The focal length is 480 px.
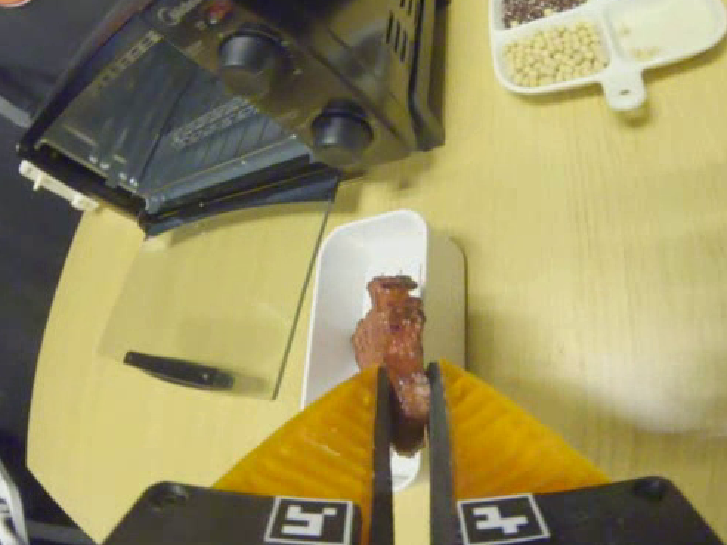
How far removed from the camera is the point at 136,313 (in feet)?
1.506

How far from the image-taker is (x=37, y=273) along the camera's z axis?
0.763 m

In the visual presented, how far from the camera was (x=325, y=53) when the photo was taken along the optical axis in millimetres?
211

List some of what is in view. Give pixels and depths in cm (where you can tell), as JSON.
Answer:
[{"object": "toaster oven", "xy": [266, 58], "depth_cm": 19.7}, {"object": "white oblong dish", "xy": [362, 265], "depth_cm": 27.2}, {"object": "food", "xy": [395, 338]}]

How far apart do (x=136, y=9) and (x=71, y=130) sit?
24.9cm

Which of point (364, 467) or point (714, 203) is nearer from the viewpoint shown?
point (364, 467)

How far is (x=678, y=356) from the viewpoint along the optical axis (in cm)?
17.5

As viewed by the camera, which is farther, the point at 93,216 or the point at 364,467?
the point at 93,216

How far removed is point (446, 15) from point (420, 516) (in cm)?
42.0

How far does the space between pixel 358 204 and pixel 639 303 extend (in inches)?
7.83

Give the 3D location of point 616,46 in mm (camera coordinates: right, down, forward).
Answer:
(150, -148, 221)

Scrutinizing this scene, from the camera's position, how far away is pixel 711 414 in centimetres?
15.6

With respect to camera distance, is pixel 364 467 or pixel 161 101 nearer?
pixel 364 467

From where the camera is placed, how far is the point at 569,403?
20.0cm

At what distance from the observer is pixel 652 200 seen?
0.667ft

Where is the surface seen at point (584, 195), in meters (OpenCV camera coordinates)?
(0.116, -0.043, 0.229)

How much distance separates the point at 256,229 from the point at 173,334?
0.453 feet

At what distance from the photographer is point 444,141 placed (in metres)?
0.295
